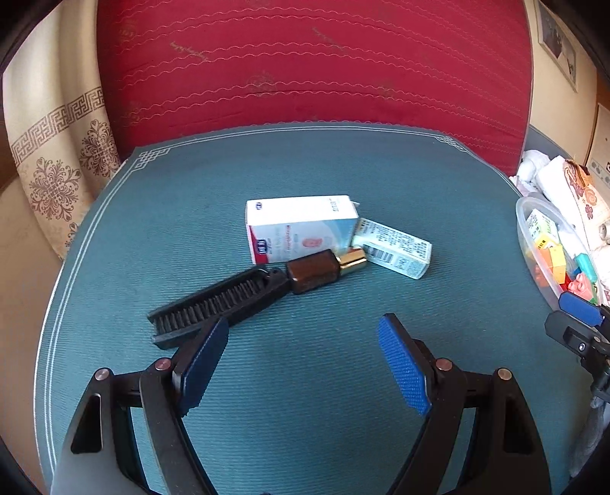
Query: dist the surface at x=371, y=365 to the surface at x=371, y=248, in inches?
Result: ~3.4 in
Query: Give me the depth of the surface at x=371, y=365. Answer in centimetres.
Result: ~13.1 cm
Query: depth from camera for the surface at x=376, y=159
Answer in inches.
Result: ~12.5 in
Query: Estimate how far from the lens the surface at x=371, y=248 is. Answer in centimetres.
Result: ~17.4 cm
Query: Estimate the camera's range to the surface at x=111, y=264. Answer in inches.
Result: ~6.9 in
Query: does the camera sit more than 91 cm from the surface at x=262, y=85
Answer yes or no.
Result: No
